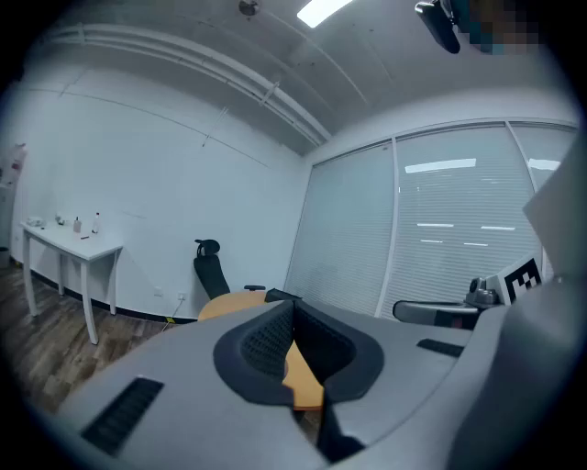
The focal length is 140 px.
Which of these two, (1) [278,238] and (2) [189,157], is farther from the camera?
(1) [278,238]

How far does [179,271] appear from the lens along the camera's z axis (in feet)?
4.38

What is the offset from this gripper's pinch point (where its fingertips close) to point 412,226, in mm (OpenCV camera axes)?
(952, -116, 821)

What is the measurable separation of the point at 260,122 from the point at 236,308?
2450 millimetres

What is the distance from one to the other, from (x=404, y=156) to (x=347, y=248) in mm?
1111

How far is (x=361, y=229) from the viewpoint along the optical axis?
1288mm

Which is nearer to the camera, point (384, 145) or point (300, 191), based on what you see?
point (384, 145)

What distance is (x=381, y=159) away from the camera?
1.26m

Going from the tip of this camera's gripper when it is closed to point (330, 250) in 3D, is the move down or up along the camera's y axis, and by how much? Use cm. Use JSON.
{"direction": "down", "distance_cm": 12.6}

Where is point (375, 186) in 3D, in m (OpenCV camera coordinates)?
(0.833, -0.483, 1.265)

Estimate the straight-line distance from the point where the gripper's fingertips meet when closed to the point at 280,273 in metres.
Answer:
1.96

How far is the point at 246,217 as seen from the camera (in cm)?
180.7

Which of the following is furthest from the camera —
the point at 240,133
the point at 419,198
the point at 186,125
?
the point at 240,133

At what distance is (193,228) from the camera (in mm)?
1420

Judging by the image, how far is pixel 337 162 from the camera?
175.7 cm

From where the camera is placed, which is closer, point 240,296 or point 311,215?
point 240,296

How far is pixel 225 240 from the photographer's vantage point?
5.414 ft

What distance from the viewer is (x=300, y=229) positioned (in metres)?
1.98

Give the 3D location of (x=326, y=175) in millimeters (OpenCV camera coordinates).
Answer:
(462, -821, 1846)

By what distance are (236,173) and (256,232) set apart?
856 mm

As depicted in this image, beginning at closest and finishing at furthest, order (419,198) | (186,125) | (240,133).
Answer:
(419,198), (186,125), (240,133)

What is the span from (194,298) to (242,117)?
258.2 centimetres

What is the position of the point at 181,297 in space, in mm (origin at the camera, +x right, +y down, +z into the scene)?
(-1386, 786, 1341)

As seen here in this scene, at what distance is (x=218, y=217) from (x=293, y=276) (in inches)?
48.72

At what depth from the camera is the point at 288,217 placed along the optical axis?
2211 mm

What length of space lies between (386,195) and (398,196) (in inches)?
4.74

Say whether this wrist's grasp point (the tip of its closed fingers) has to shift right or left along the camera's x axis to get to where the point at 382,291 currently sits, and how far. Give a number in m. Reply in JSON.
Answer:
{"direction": "right", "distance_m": 0.714}
